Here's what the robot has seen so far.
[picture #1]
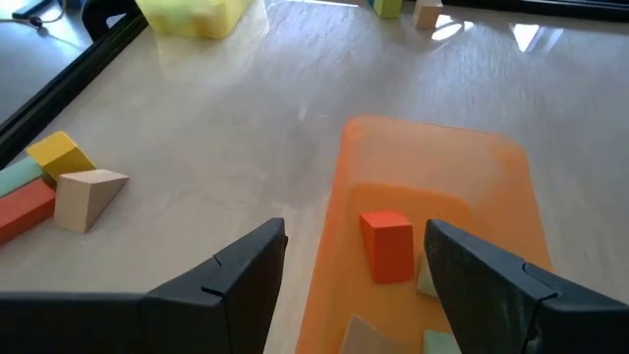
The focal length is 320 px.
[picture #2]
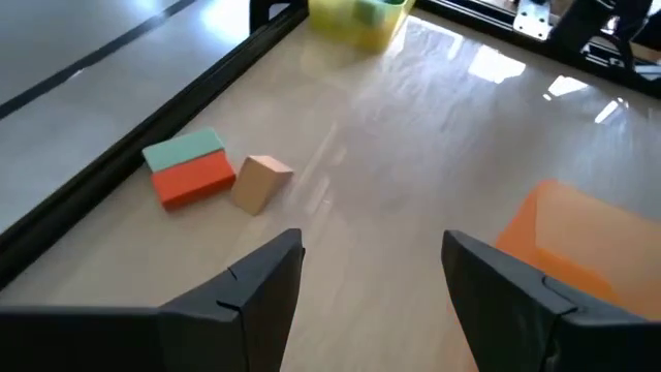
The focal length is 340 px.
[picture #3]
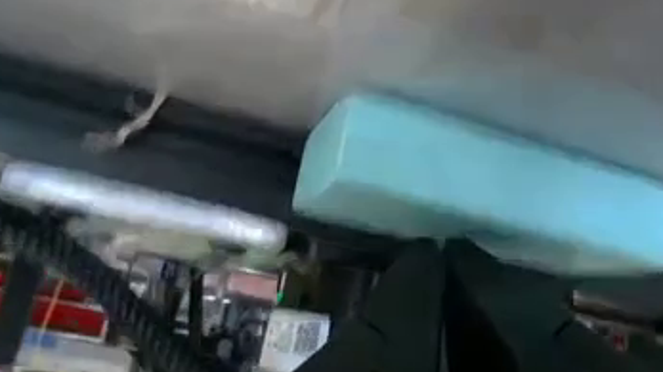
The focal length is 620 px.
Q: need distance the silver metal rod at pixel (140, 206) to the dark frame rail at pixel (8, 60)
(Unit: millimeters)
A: 33mm
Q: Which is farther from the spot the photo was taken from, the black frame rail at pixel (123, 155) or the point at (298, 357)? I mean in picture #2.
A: the black frame rail at pixel (123, 155)
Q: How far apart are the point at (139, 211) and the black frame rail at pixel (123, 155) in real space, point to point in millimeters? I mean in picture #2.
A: 51mm
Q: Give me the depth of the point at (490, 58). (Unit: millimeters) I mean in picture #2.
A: 481mm
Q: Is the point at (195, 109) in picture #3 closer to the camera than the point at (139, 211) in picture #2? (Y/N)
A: Y
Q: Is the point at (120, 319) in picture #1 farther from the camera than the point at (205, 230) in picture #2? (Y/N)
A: N
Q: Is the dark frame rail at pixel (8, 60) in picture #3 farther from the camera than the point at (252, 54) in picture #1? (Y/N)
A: N
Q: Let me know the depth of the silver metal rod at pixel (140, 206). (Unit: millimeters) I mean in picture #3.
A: 113mm
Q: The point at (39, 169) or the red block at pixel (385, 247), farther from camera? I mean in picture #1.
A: the point at (39, 169)
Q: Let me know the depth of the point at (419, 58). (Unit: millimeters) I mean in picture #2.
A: 453mm
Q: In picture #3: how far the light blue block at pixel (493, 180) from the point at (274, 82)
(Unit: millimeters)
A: 37mm
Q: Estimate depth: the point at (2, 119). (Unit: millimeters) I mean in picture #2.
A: 1292mm
